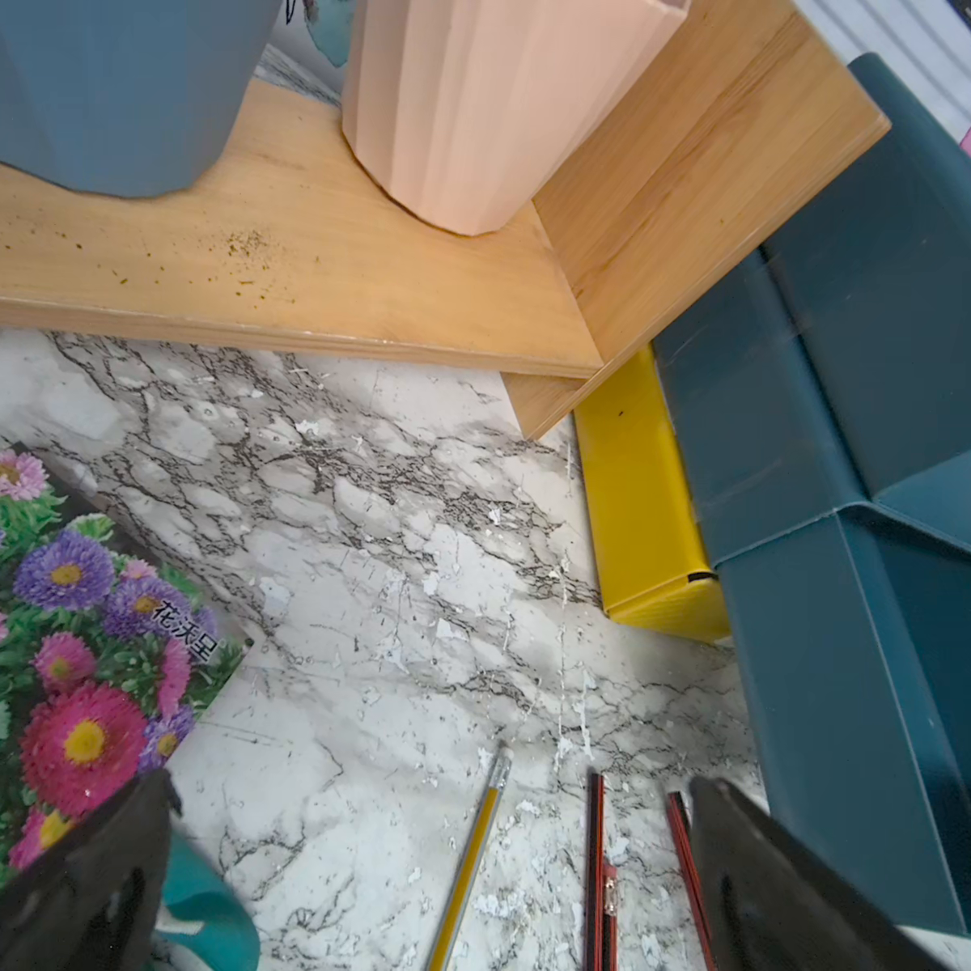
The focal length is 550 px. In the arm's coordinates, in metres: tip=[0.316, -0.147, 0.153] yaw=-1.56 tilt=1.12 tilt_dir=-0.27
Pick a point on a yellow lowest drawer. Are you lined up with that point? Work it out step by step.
Yellow lowest drawer: pixel (654, 568)
Spot straight below the gripper: (230, 841)
Offset right in the image ≈ 0.187 m
Offset up in the image ≈ 0.122 m
Image right, in the arm's axes = (cos(yaw), sin(yaw)) = (cos(-1.56), sin(-1.56)) = (0.011, -1.000)
Image up, in the arm's axes = (-sin(yaw), cos(yaw)) = (1.000, 0.011)
Move = offset right * image right + offset up * image up = 0.187 * (0.011, -1.000) + 0.122 * (1.000, 0.011) = (0.124, -0.186) m
Target = tip + move = (0.316, -0.147) + (0.124, -0.186) = (0.440, -0.333) m
Length of the move = sqrt(0.124^2 + (-0.186)^2) = 0.224 m
Lined up (within 0.02 m)? 0.224 >= 0.02, so no
